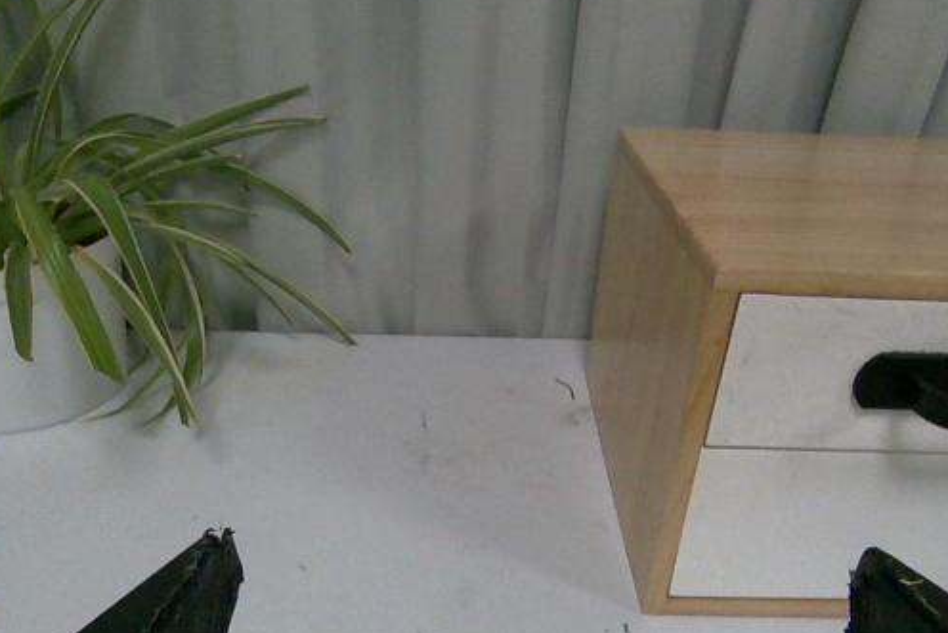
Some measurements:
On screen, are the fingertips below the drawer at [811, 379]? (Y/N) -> Y
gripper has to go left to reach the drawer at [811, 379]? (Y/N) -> N
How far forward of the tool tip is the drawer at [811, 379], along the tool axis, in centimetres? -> 22.0
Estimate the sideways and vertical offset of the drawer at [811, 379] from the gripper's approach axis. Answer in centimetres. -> right: 14.9 and down: 10.2
